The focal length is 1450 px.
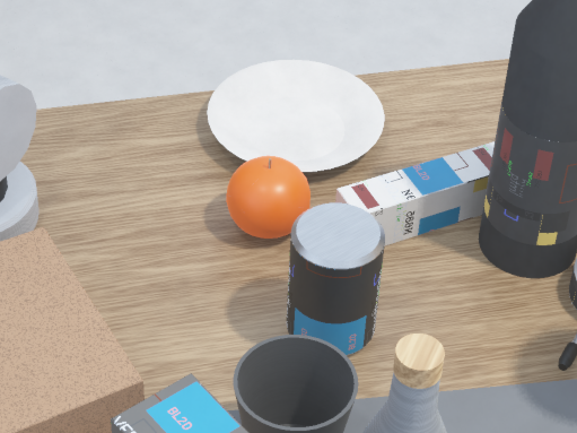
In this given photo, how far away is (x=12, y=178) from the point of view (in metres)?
1.278

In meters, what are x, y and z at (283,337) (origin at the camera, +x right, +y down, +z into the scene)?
(-0.003, 0.090, 1.080)

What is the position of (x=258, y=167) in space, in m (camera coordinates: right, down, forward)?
(-0.026, -0.042, 1.252)

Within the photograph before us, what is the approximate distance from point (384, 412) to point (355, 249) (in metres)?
0.223

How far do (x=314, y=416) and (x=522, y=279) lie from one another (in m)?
0.251

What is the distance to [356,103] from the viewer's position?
140.7 cm

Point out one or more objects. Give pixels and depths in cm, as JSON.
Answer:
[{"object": "can", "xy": [335, 275], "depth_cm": 111.6}, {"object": "plate", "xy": [296, 114], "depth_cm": 140.6}, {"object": "plug", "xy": [573, 348], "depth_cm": 118.7}]

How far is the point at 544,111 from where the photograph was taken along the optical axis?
3.732 feet

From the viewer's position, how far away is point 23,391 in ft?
3.526

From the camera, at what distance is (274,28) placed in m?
2.913

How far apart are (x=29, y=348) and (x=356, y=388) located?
0.828ft

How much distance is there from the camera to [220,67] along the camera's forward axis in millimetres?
2814

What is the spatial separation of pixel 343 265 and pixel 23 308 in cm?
25.2

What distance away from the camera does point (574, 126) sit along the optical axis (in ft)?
3.751

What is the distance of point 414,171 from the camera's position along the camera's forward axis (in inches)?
50.56
